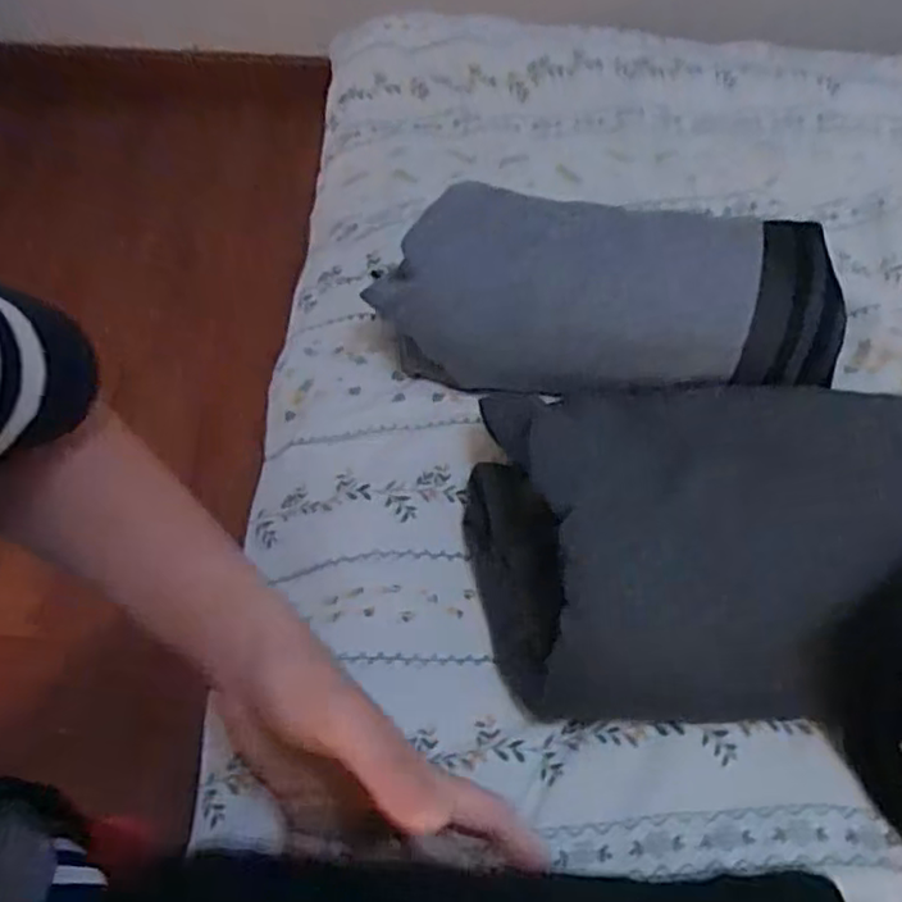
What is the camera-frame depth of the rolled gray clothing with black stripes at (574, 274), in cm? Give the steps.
Opposite edges: (373, 277), (846, 332)
Physical span across the view ~ 30.8 cm
Span in pixels = sqrt((846 - 373)**2 + (332 - 277)**2) = 476 px
Focal length ~ 800 px
Depth = focal length * physical span / span in pixels = 800 * 30.8 / 476 = 51.8 cm
